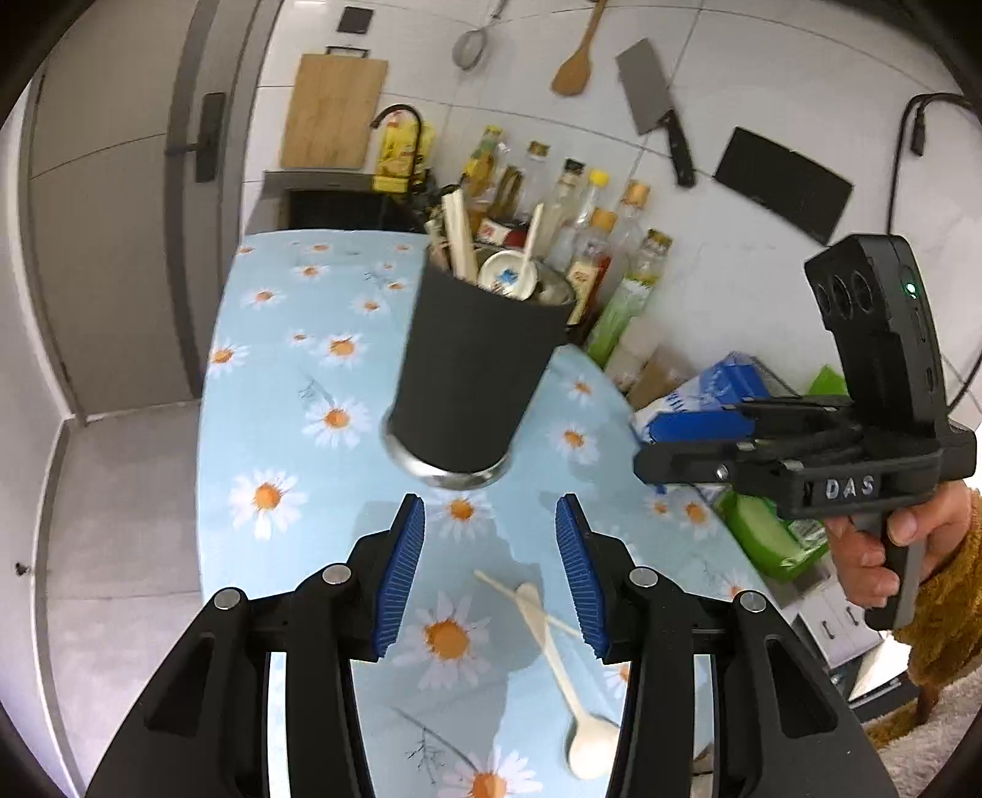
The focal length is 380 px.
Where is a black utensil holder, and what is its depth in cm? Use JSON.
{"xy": [473, 375], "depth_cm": 23.6}
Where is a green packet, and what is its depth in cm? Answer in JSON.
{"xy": [768, 539], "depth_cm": 31.3}
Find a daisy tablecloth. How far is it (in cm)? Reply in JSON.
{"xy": [276, 380], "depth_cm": 32.1}
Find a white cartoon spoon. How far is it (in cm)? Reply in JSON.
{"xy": [508, 277], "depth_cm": 28.7}
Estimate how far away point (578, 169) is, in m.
0.50
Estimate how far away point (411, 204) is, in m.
0.90
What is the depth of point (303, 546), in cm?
22.3
